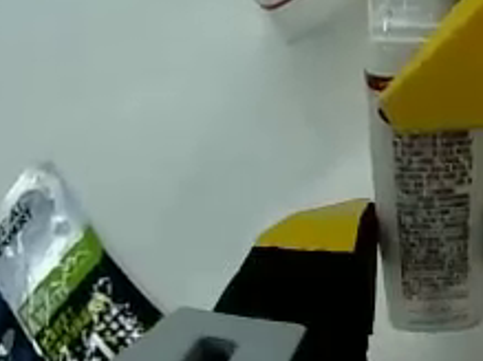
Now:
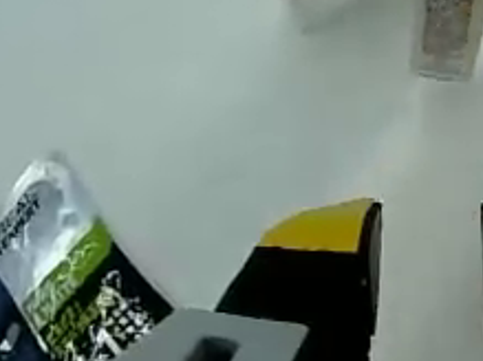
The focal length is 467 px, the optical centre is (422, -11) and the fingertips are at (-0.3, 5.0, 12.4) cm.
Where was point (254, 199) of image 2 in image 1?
[238, 207]
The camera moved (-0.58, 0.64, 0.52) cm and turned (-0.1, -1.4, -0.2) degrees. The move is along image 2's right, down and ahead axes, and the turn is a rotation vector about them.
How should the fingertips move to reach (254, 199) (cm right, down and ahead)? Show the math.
In image 1: (238, 207)
Lens distortion: too large to triangulate
Depth ≈ 17.8 cm
Right of the camera ≈ -7.3 cm
Down from the camera ≈ 9.1 cm
From the fingertips = (right, down, depth) - fingertips = (-7.3, 9.1, 17.8) - (-0.3, 5.0, 12.4) = (-7.0, 4.1, 5.4) cm
Would closing now pinch that exact spot? no
